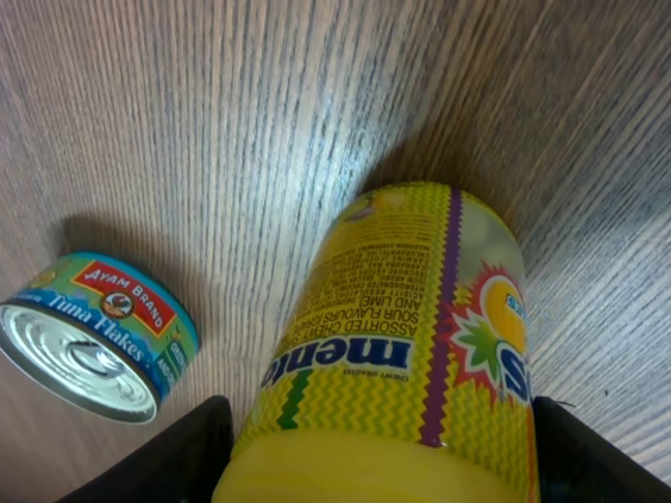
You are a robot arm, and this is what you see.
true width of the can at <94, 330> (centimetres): 6
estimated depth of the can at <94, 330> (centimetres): 16
